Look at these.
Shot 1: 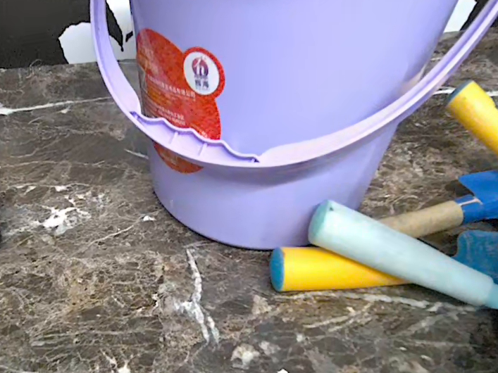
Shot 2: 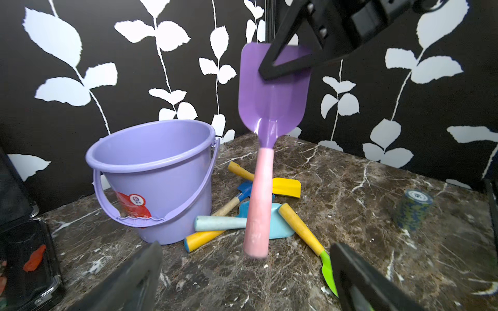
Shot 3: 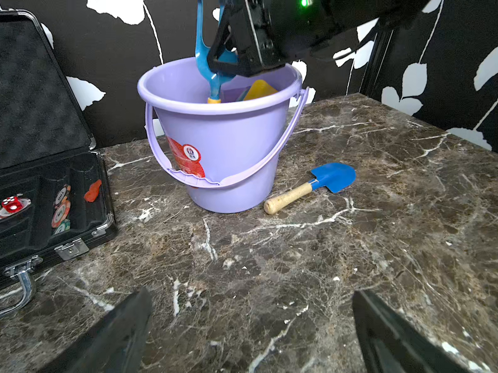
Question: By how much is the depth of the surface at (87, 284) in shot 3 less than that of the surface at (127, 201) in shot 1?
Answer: 8.2 cm

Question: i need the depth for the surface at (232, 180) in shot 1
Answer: 27.6 cm

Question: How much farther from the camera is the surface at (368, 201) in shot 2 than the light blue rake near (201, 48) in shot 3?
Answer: 17.1 cm

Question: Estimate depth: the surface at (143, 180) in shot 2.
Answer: 25.1 cm

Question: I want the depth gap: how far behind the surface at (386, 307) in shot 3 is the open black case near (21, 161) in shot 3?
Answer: 28.9 cm

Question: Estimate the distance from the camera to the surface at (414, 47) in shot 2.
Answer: 49.2 cm

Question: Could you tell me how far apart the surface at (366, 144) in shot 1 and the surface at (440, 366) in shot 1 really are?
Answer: 12.1 cm

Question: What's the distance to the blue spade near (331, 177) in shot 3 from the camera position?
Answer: 38.2 cm

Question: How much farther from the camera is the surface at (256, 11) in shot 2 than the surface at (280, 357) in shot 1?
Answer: 46.6 cm

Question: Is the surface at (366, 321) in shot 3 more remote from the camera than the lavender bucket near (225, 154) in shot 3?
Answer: no

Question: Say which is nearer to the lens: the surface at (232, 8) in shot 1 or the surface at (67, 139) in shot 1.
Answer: the surface at (232, 8) in shot 1

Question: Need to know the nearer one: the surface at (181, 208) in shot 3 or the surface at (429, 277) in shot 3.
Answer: the surface at (429, 277) in shot 3

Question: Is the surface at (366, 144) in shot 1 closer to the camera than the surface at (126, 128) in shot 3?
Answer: yes

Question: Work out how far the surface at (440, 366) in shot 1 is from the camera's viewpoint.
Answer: 26.9 cm

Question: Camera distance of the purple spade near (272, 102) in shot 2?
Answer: 18.6 cm

